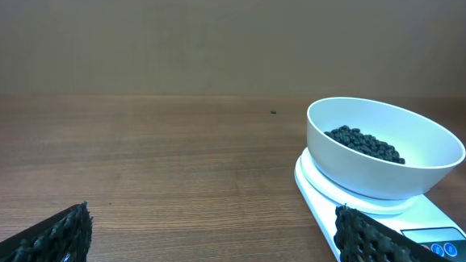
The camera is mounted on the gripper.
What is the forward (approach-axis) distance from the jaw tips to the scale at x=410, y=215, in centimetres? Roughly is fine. Approximately 15 centimetres.
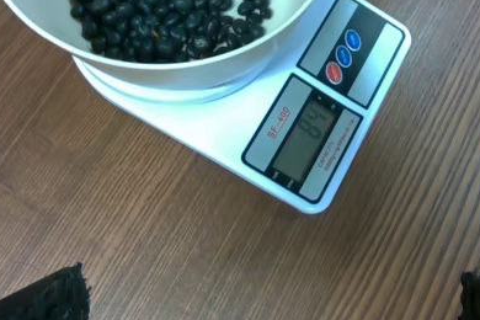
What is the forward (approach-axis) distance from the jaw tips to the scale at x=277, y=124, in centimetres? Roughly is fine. Approximately 16 centimetres.
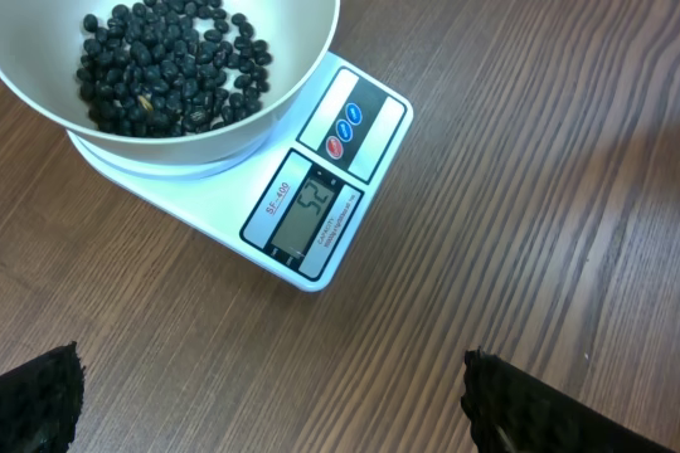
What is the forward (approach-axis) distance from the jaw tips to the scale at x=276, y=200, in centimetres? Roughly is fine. Approximately 16 centimetres.
